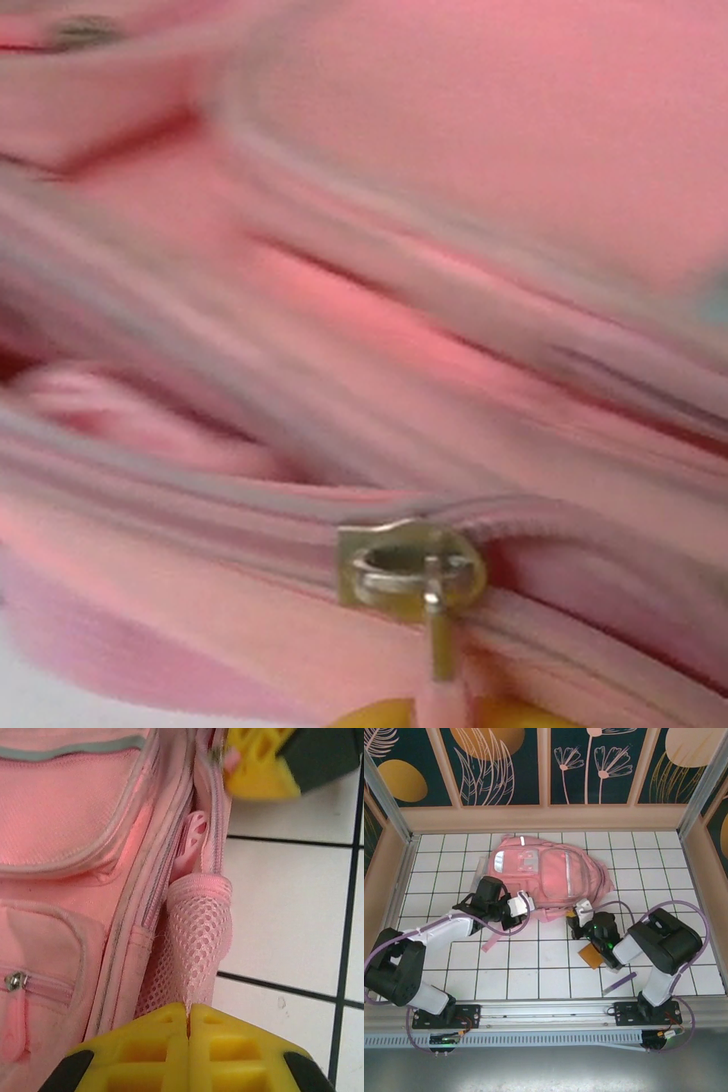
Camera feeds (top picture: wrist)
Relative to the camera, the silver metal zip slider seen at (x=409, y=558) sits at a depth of 8.5 centimeters.
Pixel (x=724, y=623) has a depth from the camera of 8.1 centimeters.
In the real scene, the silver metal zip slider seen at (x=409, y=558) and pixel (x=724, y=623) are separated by 3.1 centimeters, point to point.
